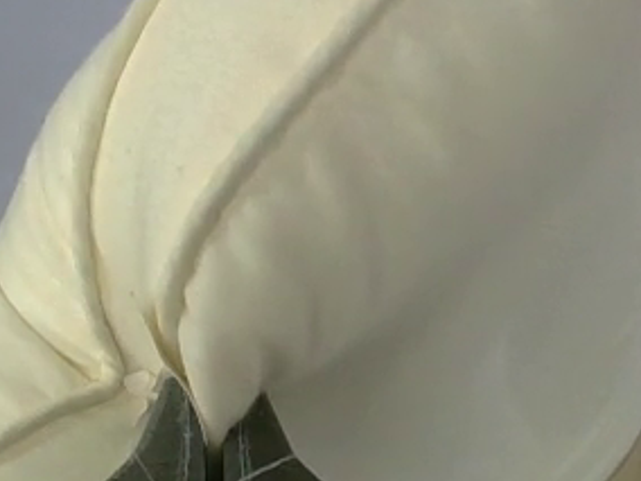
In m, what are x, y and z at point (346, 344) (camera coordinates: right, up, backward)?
(0.004, -0.016, -0.132)

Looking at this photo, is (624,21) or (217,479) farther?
(624,21)

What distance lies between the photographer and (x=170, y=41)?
128 millimetres

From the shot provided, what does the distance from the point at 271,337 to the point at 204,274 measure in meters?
0.013

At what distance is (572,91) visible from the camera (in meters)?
0.140

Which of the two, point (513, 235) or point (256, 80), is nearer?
point (256, 80)

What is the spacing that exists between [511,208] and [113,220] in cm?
6.3

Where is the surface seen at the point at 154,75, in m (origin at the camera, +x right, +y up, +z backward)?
(-0.024, 0.024, -0.127)

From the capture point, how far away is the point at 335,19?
0.387 ft

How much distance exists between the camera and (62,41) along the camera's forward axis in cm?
76.6

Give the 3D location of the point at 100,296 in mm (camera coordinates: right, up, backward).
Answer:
(-33, -9, -131)

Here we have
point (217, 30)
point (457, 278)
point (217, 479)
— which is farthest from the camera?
point (457, 278)

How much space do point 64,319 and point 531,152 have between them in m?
0.077

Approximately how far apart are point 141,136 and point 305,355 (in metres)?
0.039

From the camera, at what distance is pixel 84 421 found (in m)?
0.135

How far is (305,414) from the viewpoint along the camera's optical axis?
0.137 meters

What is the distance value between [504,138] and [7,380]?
0.086 meters

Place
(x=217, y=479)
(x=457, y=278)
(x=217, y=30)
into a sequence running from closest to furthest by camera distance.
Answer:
(x=217, y=479) < (x=217, y=30) < (x=457, y=278)

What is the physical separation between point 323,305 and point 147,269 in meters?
0.025

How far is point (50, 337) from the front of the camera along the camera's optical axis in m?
0.138

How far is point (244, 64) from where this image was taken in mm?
120

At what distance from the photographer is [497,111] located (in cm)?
13.1

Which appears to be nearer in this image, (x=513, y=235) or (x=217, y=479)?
(x=217, y=479)
